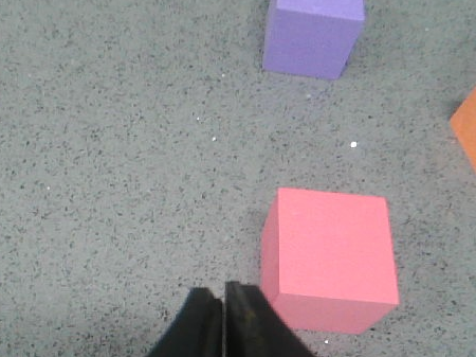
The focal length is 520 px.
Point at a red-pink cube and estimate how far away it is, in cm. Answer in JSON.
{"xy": [329, 267], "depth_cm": 26.1}
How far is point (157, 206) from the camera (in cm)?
33.6
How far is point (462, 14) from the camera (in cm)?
45.7
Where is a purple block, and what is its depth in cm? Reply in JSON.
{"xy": [317, 9], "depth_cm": 35.4}
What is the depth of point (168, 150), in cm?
35.7
